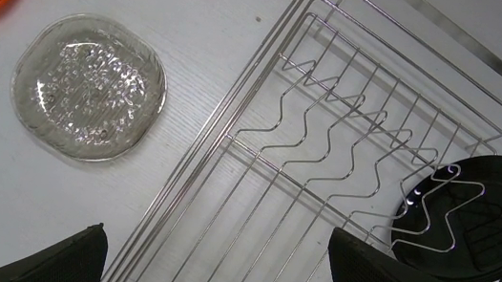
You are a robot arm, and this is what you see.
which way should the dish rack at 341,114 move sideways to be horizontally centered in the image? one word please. left
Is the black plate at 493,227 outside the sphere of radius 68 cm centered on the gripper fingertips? no
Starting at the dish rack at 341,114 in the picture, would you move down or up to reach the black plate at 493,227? down
